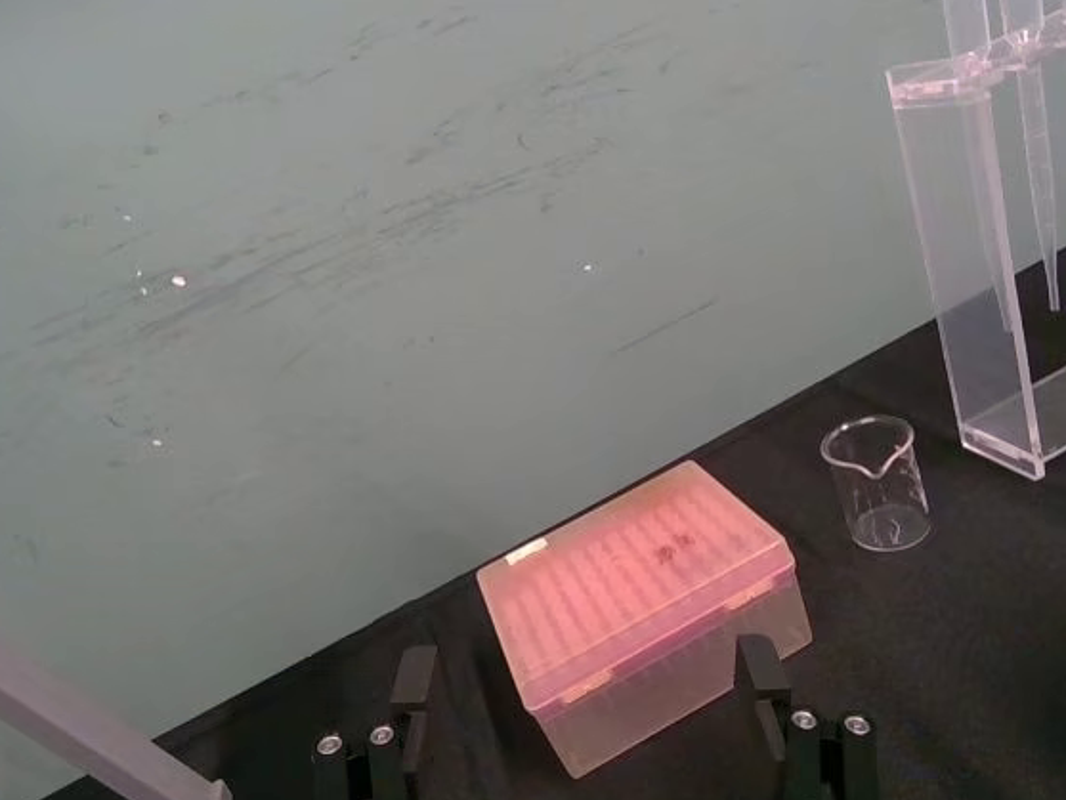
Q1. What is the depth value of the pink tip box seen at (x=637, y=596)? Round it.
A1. Roughly 30 cm from the viewpoint.

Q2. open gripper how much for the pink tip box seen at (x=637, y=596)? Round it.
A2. Around 12 cm, I'd say.

